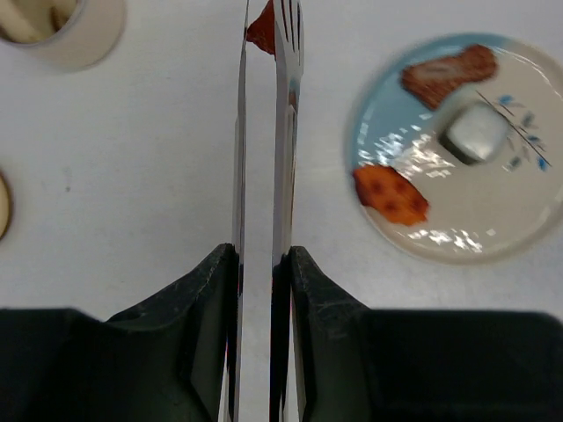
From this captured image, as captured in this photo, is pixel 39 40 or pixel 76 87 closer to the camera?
pixel 39 40

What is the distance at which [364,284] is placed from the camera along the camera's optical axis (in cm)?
33.8

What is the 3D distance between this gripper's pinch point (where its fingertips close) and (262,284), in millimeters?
207

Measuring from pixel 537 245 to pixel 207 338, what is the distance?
1.131 ft

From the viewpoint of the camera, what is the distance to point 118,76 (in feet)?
1.154

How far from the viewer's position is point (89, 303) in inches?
14.69

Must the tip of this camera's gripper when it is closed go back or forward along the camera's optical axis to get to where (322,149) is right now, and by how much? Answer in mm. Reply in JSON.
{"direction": "forward", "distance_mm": 184}

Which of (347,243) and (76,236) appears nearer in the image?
(347,243)

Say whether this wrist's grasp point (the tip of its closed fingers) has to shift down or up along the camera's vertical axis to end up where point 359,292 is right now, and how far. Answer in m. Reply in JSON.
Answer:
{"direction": "down", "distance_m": 0.060}

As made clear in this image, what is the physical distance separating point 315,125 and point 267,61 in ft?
0.255

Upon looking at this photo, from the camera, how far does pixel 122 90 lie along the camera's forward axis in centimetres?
35.2

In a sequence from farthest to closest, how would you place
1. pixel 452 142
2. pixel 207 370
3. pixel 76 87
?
pixel 76 87 → pixel 452 142 → pixel 207 370

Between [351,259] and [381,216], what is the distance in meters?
0.052

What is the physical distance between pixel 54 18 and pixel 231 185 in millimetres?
229

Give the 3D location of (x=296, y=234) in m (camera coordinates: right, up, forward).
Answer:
(0.021, -0.020, 0.343)

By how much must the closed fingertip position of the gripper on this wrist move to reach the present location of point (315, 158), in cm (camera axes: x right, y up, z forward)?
(4.5, 7.1, 18.6)

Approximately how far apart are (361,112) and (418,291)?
0.179m

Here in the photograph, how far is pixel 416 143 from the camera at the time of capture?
316 mm

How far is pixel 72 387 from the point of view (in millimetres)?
39

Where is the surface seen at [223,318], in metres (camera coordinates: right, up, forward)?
(-0.018, -0.036, 0.119)

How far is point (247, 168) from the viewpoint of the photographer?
1.124 ft

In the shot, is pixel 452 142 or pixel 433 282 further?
pixel 433 282

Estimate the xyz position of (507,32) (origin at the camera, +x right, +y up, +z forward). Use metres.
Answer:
(0.210, 0.165, 0.309)

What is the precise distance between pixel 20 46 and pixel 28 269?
229mm

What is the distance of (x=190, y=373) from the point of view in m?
0.077

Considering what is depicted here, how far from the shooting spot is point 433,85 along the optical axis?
30.2cm

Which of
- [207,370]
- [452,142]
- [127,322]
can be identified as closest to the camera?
[127,322]
